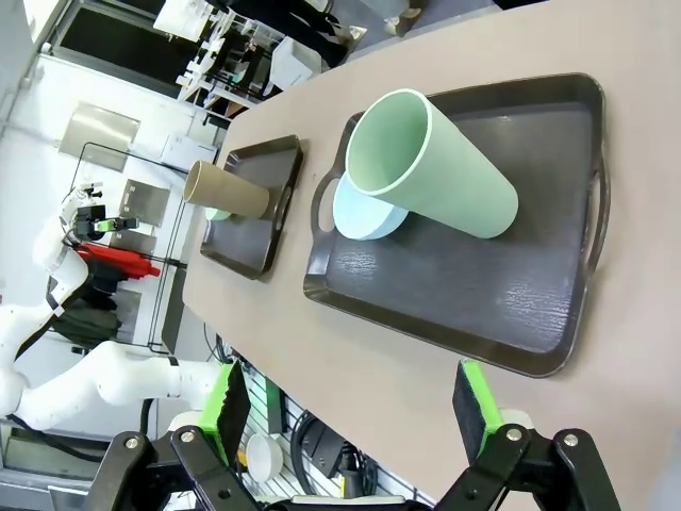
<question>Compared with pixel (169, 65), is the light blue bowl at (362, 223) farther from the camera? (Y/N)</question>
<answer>N</answer>
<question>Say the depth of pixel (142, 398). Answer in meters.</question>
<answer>0.852 metres</answer>
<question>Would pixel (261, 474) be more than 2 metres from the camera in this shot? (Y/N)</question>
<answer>N</answer>
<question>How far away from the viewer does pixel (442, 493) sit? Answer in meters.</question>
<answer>0.345 metres</answer>
